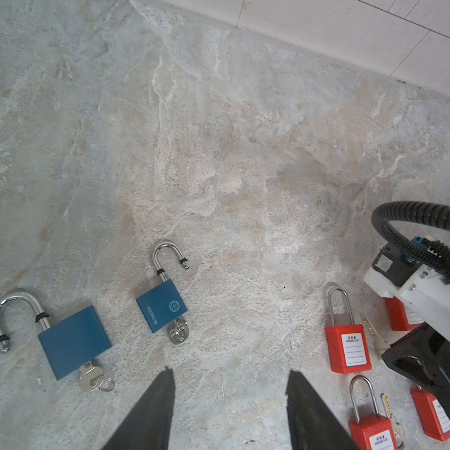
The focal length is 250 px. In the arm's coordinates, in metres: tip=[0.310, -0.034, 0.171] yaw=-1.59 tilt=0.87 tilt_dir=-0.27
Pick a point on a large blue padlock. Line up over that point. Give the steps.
Large blue padlock: pixel (74, 340)
Spot straight below the gripper: (176, 360)
Offset right in the picture ~ -0.087 m
Offset up in the picture ~ 0.017 m
Picture right, in the arm's axes = (cos(yaw), sin(yaw)) = (cos(-1.59), sin(-1.59)) = (-0.019, -1.000)
Picture up, in the arm's axes = (-sin(yaw), cos(yaw)) = (1.000, -0.019)
Move = offset right * picture right + offset up * picture up = -0.087 * (-0.019, -1.000) + 0.017 * (1.000, -0.019) = (0.019, 0.087) m
New position = tip + move = (0.310, -0.034) + (0.019, 0.087) = (0.329, 0.053) m
Distance to move = sqrt(0.019**2 + 0.087**2) = 0.089 m
Lined up already (within 0.02 m)? 0.089 >= 0.02, so no
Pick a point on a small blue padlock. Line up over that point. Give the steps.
Small blue padlock: pixel (162, 306)
Spot straight below the gripper: (176, 360)
Offset right in the picture ~ -0.019 m
Offset up in the picture ~ 0.046 m
Picture right, in the arm's axes = (cos(yaw), sin(yaw)) = (cos(-1.59), sin(-1.59)) = (-0.019, -1.000)
Picture up, in the arm's axes = (-sin(yaw), cos(yaw)) = (1.000, -0.019)
Move = offset right * picture right + offset up * picture up = -0.019 * (-0.019, -1.000) + 0.046 * (1.000, -0.019) = (0.046, 0.018) m
New position = tip + move = (0.310, -0.034) + (0.046, 0.018) = (0.356, -0.016) m
Distance to move = sqrt(0.046**2 + 0.018**2) = 0.049 m
Lined up already (within 0.02 m)? 0.049 >= 0.02, so no
